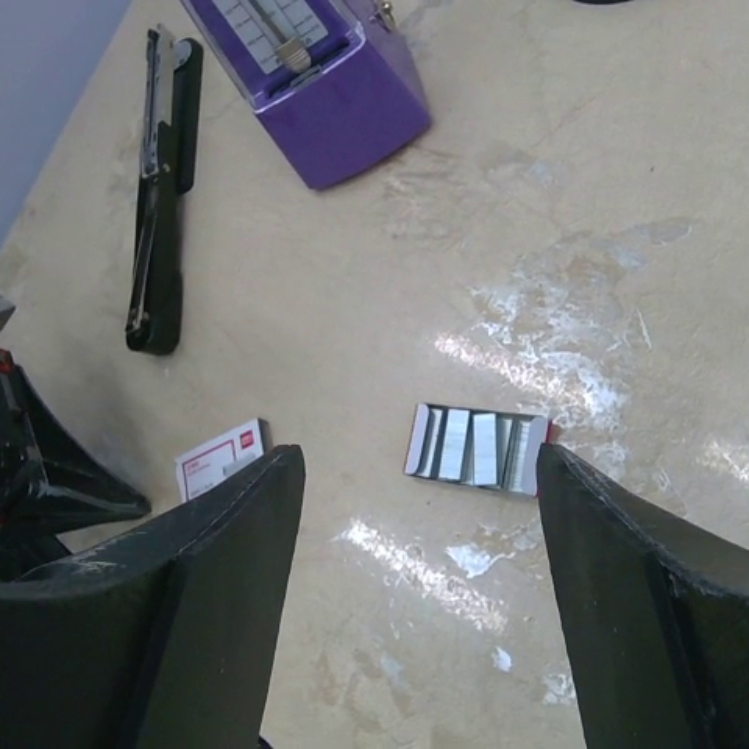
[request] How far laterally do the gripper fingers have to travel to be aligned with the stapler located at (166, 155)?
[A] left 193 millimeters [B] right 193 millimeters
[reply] A
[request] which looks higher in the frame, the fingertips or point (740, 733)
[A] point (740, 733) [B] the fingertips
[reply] B
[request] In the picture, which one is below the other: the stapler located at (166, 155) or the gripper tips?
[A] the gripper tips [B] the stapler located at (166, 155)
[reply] A
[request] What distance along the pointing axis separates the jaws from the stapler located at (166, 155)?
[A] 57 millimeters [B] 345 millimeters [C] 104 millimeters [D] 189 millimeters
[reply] B
